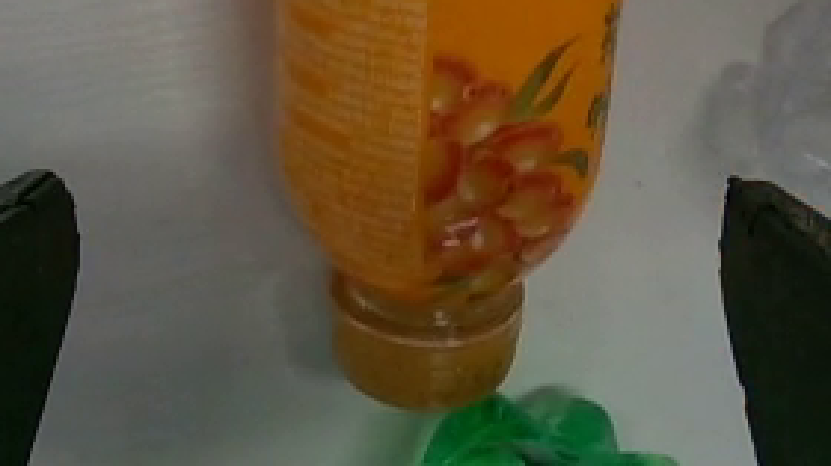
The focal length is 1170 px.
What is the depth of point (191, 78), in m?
0.242
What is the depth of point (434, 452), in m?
0.264
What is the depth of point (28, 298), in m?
0.133
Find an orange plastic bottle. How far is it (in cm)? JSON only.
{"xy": [443, 93], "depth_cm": 19.1}
